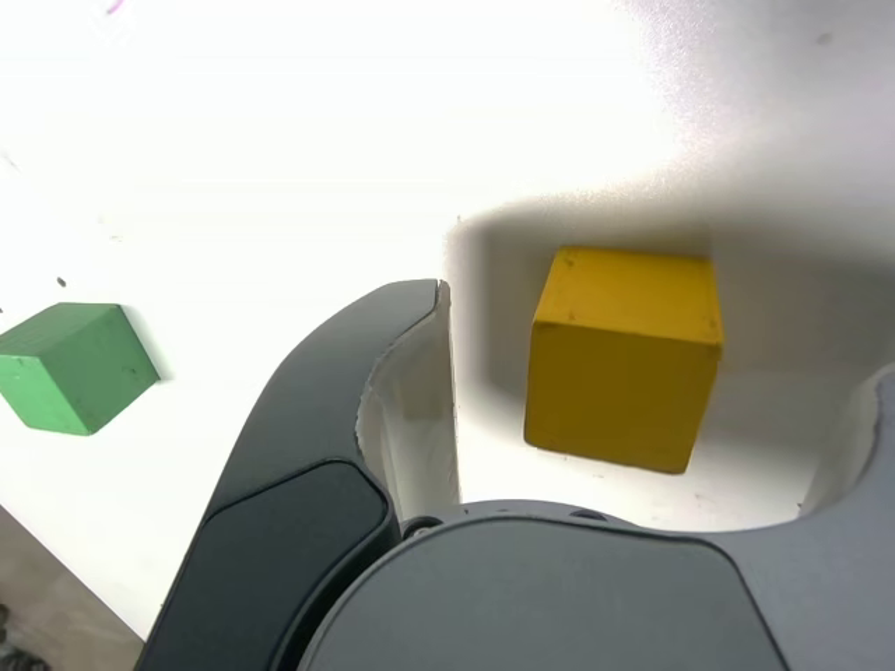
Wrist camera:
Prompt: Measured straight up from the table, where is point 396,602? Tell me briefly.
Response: Its height is 4.6 inches.

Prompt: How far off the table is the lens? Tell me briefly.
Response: It's 5.6 inches up.

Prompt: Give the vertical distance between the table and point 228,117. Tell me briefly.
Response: It's 0.0 inches up.

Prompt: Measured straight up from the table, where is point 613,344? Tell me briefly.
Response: It's 1.5 inches up.

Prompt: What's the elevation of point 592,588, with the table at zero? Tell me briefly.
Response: It's 4.4 inches up.

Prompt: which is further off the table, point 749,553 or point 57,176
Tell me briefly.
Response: It's point 749,553.

